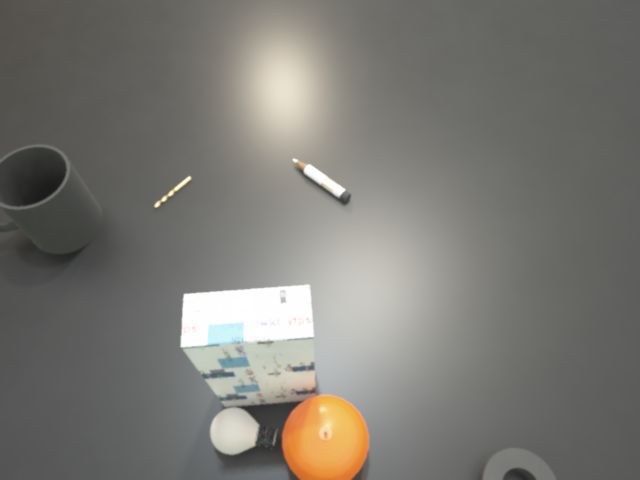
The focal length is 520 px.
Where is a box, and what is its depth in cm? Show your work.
Location: (252, 344)
Edge pixels: (185, 352), (313, 342)
Span in pixels = sqrt((313 - 185)^2 + (352 - 342)^2) = 128 px
Real span: about 8.4 cm
Distance from the camera = focal length * real span / span in pixels = 520 * 8.4 / 128 = 34.1 cm
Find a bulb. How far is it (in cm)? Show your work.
Location: (239, 432)
Edge pixels: (210, 431), (277, 431)
Span in pixels = 277 - 210 = 67 px
Real span: about 5.7 cm
Distance from the camera = focal length * real span / span in pixels = 520 * 5.7 / 67 = 44.2 cm
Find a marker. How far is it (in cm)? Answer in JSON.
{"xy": [324, 181], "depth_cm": 60.5}
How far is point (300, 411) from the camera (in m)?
0.434
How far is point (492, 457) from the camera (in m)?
0.450
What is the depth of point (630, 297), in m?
0.544
